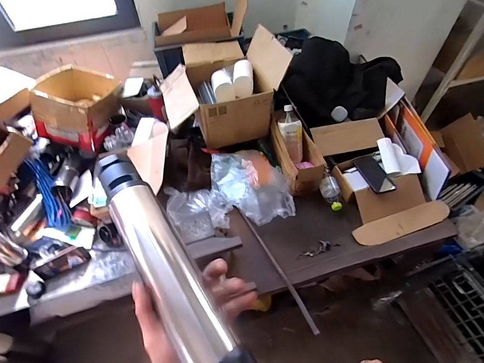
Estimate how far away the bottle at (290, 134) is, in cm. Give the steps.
Opposite edges: (283, 108), (302, 157)
Physical size ≈ 19.1 cm
Apparent size = √((302 - 283)² + (157 - 108)²) = 53 px
Focal length ≈ 270 px
Distance = focal length × physical size / apparent size = 270 × 19.1 / 53 = 97.3 cm
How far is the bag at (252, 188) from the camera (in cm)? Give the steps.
Opposite edges: (217, 153), (290, 216)
Physical size ≈ 33.0 cm
Apparent size = √((290 - 217)² + (216 - 153)²) = 96 px
Distance = focal length × physical size / apparent size = 270 × 33.0 / 96 = 92.8 cm
